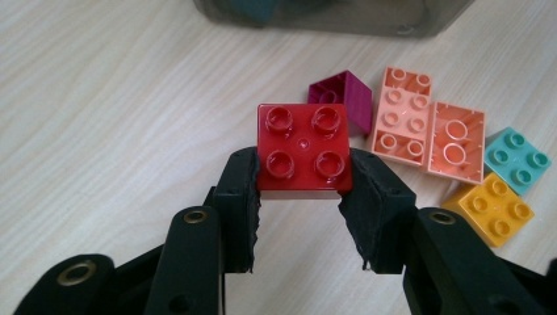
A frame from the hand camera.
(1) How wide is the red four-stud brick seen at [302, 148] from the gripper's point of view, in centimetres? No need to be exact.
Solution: It measures about 3 centimetres.
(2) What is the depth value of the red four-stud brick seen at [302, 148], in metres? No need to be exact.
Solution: Roughly 0.10 metres.
